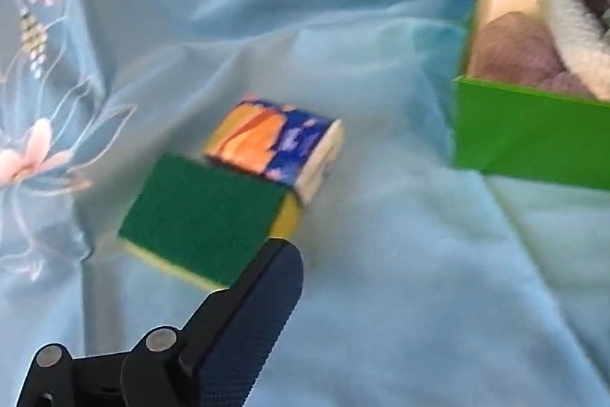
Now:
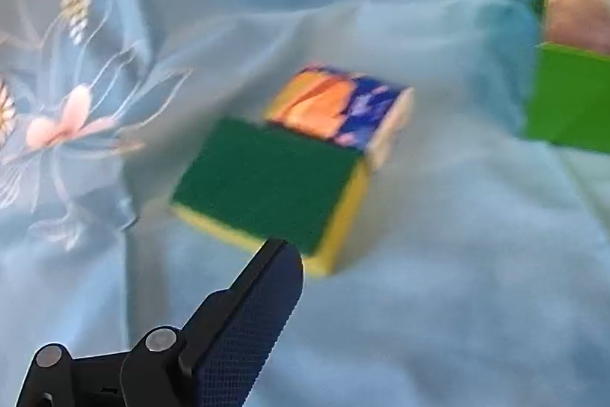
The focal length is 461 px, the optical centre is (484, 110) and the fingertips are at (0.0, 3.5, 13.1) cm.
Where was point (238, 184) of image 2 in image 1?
[177, 220]
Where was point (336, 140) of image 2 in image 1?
[267, 175]
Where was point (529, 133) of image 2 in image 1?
[458, 163]
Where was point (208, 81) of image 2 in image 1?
[150, 118]
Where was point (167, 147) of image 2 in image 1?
[113, 184]
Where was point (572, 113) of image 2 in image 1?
[501, 143]
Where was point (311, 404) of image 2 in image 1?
out of view
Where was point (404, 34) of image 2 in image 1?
[342, 60]
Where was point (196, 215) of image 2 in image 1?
[141, 250]
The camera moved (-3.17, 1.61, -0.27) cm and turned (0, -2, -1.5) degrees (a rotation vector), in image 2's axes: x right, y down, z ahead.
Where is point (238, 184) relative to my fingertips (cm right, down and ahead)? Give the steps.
In image 1: (177, 220)
Lens distortion: too large to triangulate
Depth ≈ 20.3 cm
Right of the camera ≈ -12.2 cm
Down from the camera ≈ 3.7 cm
Offset = (right, down, depth) − fingertips = (-12.2, 3.7, 20.3) − (0.0, 3.5, 13.1) = (-12.2, 0.2, 7.2) cm
Between the fingers? no
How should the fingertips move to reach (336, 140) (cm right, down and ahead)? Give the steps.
In image 1: (267, 175)
Lens distortion: too large to triangulate
Depth ≈ 23.0 cm
Right of the camera ≈ -7.6 cm
Down from the camera ≈ 1.6 cm
Offset = (right, down, depth) − fingertips = (-7.6, 1.6, 23.0) − (0.0, 3.5, 13.1) = (-7.6, -1.9, 9.9) cm
Between the fingers? no
